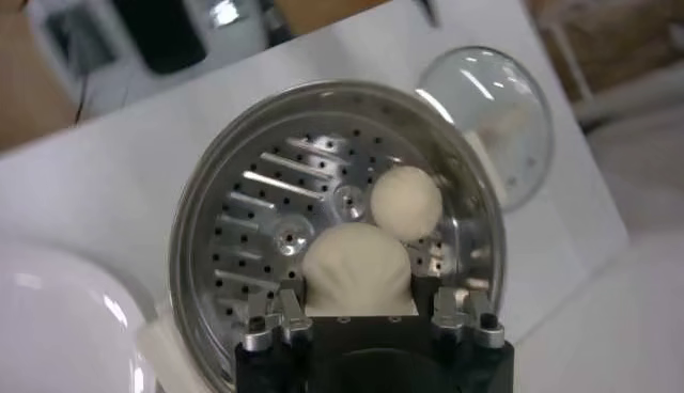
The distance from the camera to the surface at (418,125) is 346 millimetres.
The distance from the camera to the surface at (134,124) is 451 millimetres.
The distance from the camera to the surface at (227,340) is 329 millimetres.
